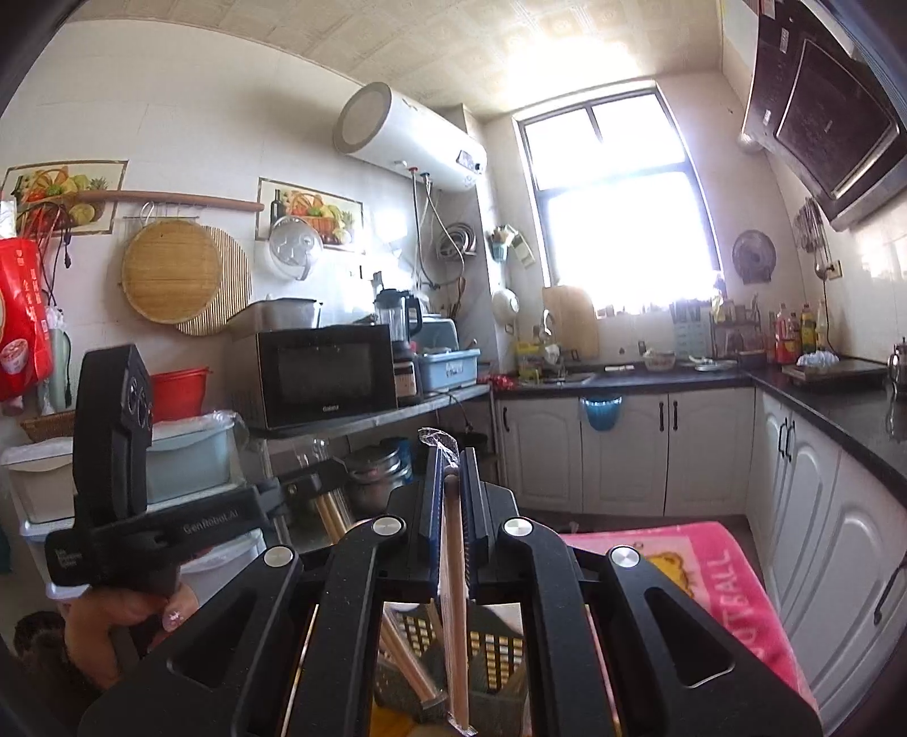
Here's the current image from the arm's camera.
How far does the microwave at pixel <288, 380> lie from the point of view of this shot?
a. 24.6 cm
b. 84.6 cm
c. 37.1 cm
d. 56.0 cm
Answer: b.
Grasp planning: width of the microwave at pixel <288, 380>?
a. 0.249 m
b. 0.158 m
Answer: a.
